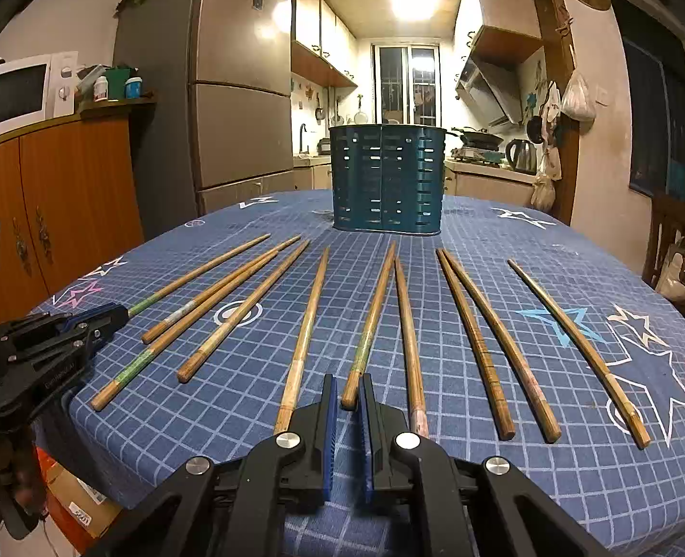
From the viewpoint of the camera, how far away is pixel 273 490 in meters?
0.054

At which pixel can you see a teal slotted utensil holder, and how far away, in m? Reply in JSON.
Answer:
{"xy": [387, 179], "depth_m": 0.350}

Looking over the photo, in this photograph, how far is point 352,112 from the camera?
3.100 metres

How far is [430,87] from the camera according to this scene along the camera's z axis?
2858mm

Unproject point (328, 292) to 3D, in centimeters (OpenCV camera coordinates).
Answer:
(-1.0, 1.1, 22.6)

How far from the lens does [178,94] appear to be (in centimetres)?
69.3

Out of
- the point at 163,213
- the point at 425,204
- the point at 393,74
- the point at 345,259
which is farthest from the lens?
the point at 393,74

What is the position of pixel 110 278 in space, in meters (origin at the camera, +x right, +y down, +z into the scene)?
(-0.296, -0.008, 0.291)

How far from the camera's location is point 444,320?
0.602 feet

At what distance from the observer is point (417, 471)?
62 millimetres

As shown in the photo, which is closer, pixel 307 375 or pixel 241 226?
pixel 307 375

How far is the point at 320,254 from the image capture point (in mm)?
307

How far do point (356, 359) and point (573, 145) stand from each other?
4.864ft

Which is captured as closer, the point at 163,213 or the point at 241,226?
the point at 241,226

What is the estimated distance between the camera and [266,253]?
0.302 meters

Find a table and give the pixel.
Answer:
(586,483)

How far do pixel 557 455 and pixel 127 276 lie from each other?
0.413 meters

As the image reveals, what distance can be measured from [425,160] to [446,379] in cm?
28.0
